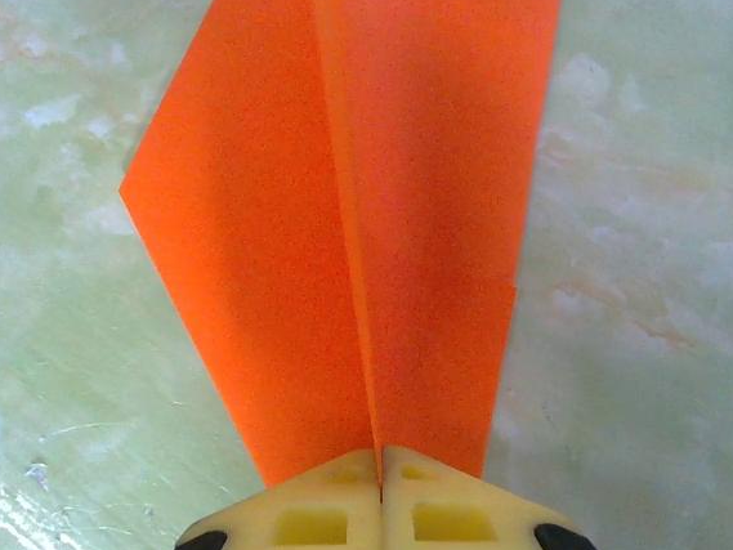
> Estimate how far from the lens the paper seen at x=367, y=213 is. Use mm.
121 mm
> Where along the depth axis is point x=267, y=151, counting from the camera in mm?
127 mm
> Let me know the depth of point x=258, y=45. Use mm.
139 mm
> quick q: point x=299, y=62 farther from cam than point x=253, y=416?
yes
> Say the depth of point x=111, y=401. Use mm.
109 mm
> Point x=229, y=48 and point x=260, y=460: which is further from the camera?
point x=229, y=48
